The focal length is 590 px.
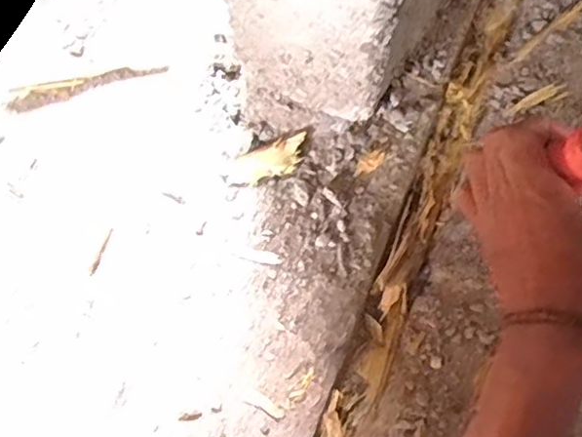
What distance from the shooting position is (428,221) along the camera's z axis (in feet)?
1.634

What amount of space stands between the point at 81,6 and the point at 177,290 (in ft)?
0.909

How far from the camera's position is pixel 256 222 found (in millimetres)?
480

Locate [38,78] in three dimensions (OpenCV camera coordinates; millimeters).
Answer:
(-221, -122, 514)

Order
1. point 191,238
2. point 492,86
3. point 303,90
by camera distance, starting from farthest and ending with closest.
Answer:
1. point 492,86
2. point 191,238
3. point 303,90

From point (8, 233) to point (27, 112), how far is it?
0.108m

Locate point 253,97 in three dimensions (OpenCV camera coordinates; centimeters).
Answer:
(-3.0, -9.8, 47.5)

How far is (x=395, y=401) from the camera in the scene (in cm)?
45.9

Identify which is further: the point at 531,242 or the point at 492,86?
the point at 492,86

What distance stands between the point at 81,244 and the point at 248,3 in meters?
0.243

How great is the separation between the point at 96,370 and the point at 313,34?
299 mm

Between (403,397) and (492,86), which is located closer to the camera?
(403,397)

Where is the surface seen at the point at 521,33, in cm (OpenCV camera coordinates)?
(20.8, -16.7, 53.5)

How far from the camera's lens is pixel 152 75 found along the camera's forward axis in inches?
20.55

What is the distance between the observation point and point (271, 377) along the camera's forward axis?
447 mm

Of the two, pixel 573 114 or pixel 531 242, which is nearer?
pixel 531 242

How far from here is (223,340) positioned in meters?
0.457

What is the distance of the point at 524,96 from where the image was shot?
51.5 cm

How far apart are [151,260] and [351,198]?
169mm

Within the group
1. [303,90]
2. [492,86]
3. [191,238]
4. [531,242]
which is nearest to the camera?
[531,242]

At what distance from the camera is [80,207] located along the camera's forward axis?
48.8cm

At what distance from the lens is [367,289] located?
1.531ft

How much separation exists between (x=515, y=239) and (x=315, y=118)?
19.7 centimetres
